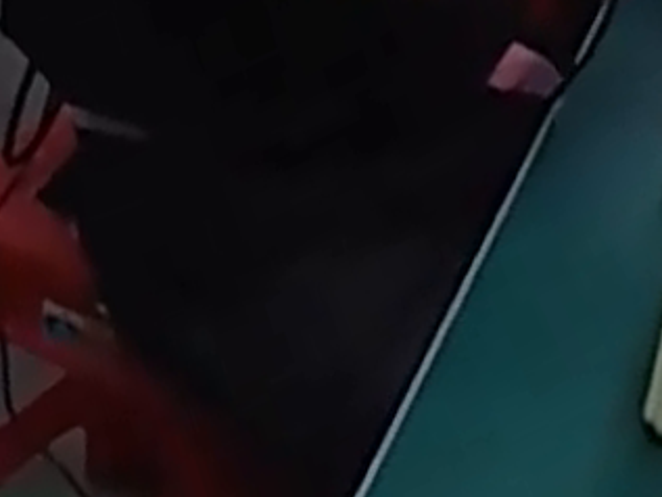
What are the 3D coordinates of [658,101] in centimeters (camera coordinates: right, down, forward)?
(14.4, -6.6, 73.7)

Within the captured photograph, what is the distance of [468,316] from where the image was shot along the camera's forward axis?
0.626 metres

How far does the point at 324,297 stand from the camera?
94.7cm

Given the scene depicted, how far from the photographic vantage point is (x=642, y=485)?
0.556 m

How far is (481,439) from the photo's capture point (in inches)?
22.39

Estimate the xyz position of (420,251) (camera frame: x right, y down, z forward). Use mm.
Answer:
(50, 1, 939)

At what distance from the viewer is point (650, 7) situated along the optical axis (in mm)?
805

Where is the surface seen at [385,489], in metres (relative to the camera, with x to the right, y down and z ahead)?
(0.017, 0.080, 0.557)

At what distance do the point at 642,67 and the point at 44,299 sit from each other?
19.99 inches

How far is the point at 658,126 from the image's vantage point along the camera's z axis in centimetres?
72.5

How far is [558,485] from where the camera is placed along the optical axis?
1.816 feet

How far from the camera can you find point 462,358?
606 mm

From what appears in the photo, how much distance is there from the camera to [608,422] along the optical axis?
0.574 m

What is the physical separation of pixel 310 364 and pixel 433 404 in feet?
1.340
